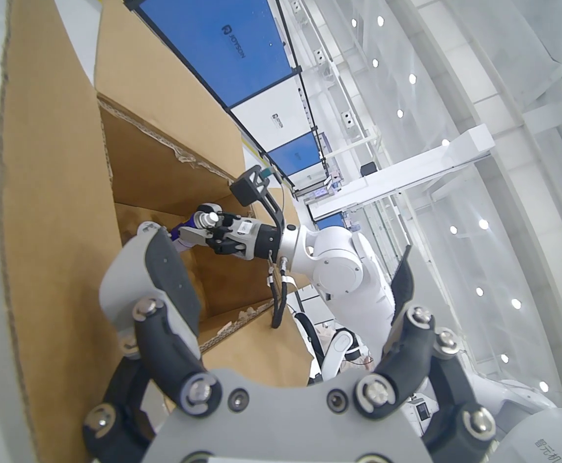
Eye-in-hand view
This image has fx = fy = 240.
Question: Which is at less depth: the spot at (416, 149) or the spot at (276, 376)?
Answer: the spot at (276, 376)

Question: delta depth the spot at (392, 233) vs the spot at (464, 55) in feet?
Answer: 7.8ft

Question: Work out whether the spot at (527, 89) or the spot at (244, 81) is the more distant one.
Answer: the spot at (527, 89)

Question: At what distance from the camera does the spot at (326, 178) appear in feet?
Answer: 18.9ft

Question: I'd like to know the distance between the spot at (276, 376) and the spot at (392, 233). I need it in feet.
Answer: 22.9ft

